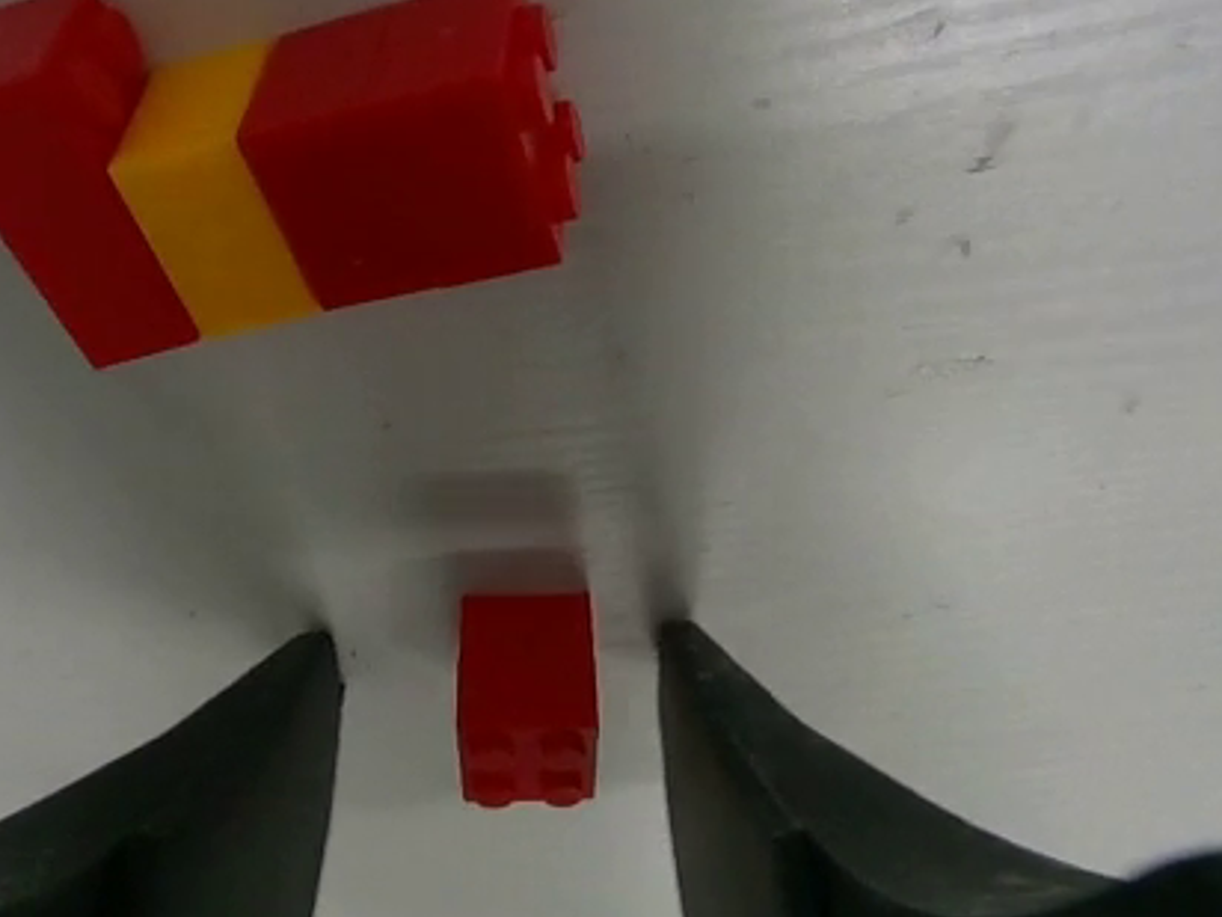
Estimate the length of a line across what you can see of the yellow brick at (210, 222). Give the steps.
True span ≈ 2.1 cm
Edges: (181, 63), (230, 332)
Span in pixels = sqrt((230 - 181)^2 + (332 - 63)^2) = 273 px
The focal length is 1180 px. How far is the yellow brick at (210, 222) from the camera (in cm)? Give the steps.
Depth = focal length * true span / span in pixels = 1180 * 2.1 / 273 = 9.1 cm
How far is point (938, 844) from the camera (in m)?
0.078
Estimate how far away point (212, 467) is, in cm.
12.8
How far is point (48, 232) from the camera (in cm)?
8.8
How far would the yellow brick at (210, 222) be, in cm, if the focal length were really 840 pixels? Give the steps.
Depth = focal length * true span / span in pixels = 840 * 2.1 / 273 = 6.5 cm
